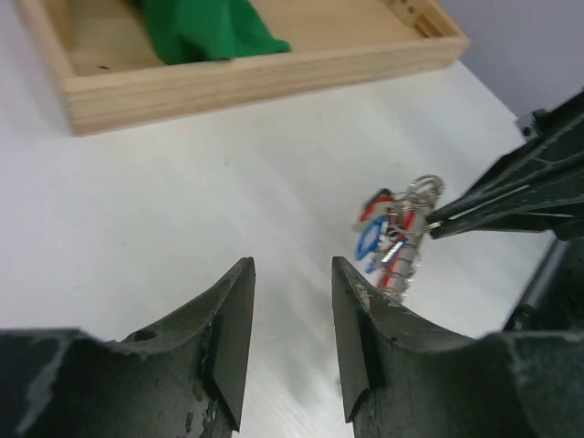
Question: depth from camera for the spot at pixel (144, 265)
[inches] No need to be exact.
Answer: 11 in

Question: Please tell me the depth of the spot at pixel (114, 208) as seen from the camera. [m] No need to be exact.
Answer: 0.28 m

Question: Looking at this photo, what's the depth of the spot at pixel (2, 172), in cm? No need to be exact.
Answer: 27 cm

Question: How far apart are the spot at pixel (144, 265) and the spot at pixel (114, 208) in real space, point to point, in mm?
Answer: 54 mm

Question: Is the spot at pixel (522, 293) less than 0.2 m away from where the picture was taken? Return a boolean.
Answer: false

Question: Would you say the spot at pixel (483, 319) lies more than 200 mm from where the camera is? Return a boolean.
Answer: true

